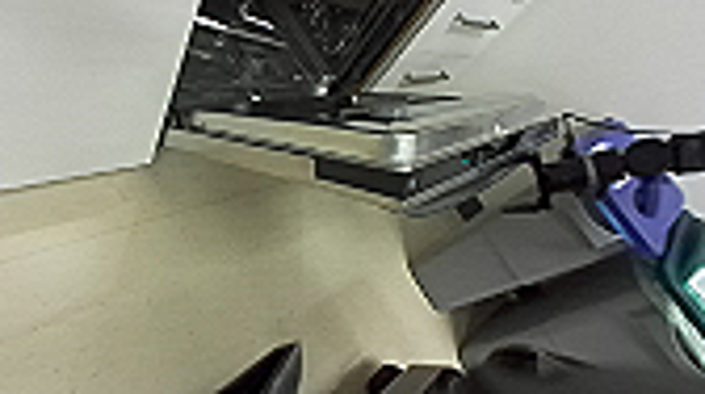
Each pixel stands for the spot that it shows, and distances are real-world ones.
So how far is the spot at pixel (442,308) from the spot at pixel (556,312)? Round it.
about 37 centimeters
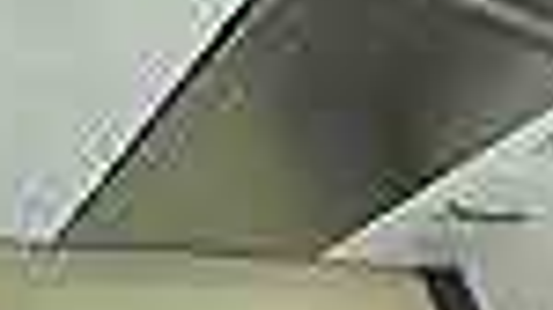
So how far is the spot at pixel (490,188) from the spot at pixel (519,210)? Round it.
about 21 centimeters
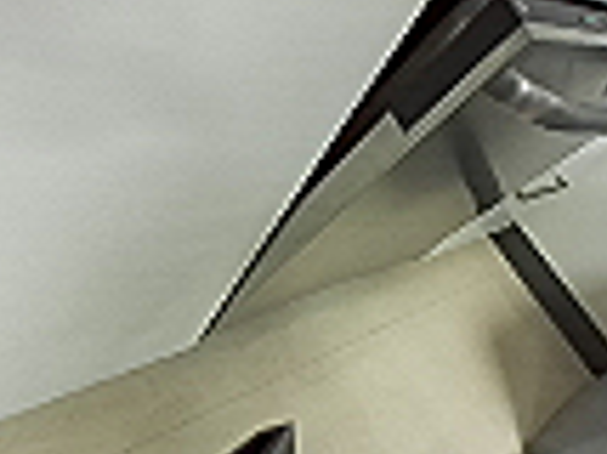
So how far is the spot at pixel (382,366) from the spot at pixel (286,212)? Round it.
about 68 centimeters
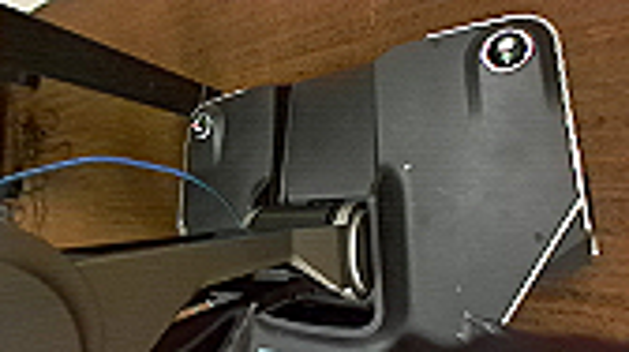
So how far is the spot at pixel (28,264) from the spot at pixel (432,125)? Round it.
about 43 centimeters
